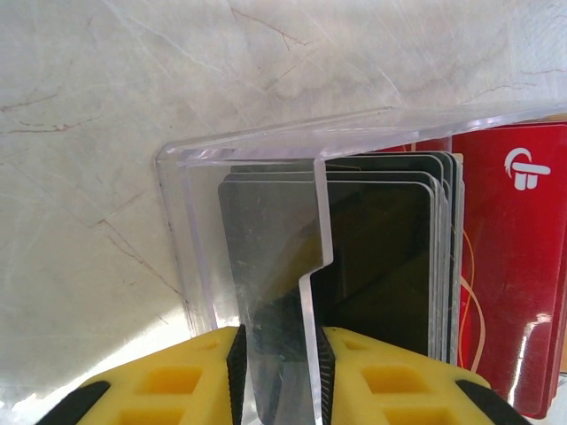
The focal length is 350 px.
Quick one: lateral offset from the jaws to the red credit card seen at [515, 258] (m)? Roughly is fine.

Right 0.06 meters.

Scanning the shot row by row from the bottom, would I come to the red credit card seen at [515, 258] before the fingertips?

No.

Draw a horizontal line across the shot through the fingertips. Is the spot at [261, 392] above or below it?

Below.

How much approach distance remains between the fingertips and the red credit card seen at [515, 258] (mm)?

11 millimeters.

